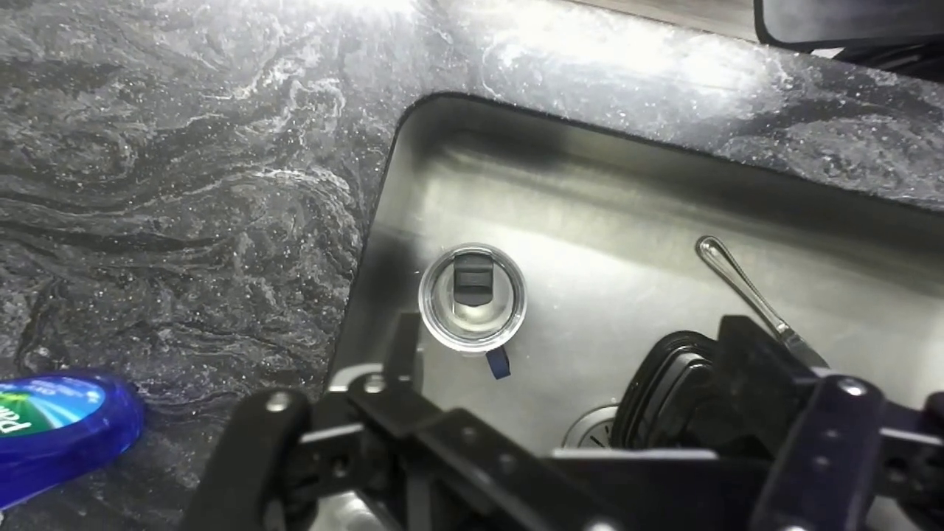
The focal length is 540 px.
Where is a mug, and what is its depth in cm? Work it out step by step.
Pixel: (473, 299)
Endpoints: (434, 337), (511, 259)
Span in the image = √((511 - 434)² + (337 - 259)²) = 110 px
True span ≈ 8.8 cm
Depth = focal length × true span / span in the image = 540 × 8.8 / 110 = 43.2 cm
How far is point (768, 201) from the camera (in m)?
0.454
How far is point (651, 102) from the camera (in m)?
0.386
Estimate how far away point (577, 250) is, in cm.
53.3
